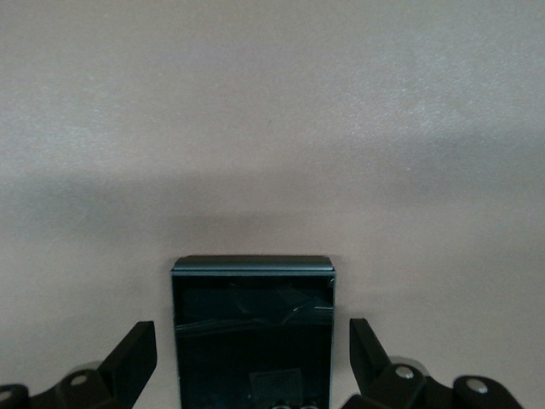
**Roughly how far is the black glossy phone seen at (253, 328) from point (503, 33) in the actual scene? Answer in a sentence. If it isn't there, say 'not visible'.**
My estimate is 17.1 centimetres.

